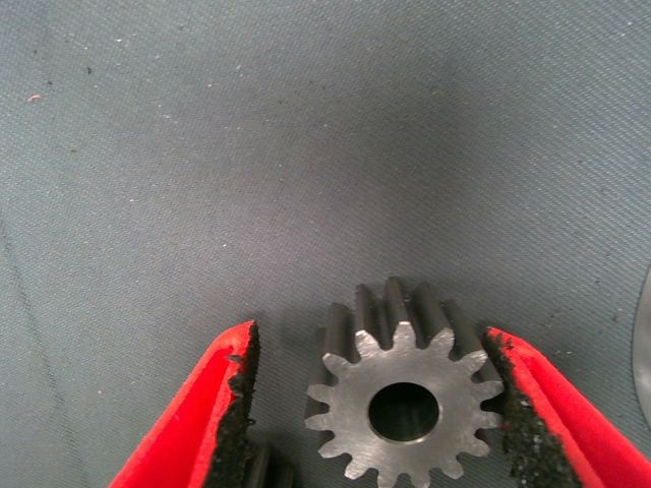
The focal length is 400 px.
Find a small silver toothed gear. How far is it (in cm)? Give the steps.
Pixel: (403, 378)
Edge pixels: (314, 370), (485, 399)
Size in pixels = sqrt((485 - 314)^2 + (399 - 370)^2) = 173 px
True size ≈ 3.4 cm
Distance from the camera = focal length * true size / size in pixels = 400 * 3.4 / 173 = 7.9 cm
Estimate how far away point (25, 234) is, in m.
0.103
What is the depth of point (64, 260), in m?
0.104
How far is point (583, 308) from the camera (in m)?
0.102
